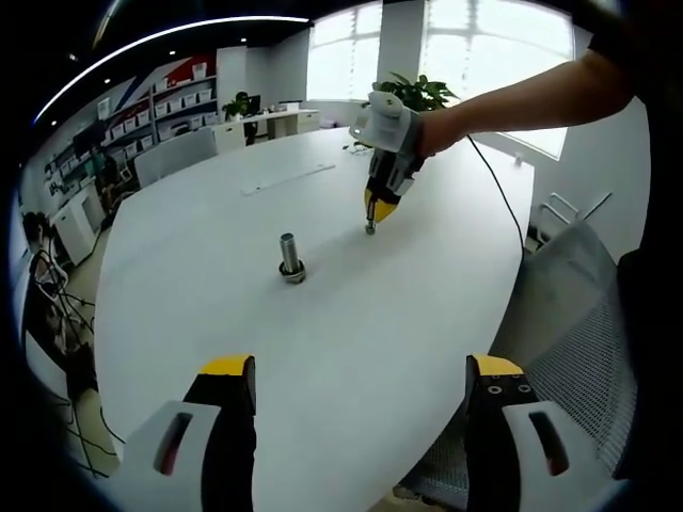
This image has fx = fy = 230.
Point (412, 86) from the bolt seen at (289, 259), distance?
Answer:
Roughly 89.1 cm.
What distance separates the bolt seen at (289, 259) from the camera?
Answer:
About 27.2 cm.
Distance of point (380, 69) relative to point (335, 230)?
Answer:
It's about 319.6 cm.
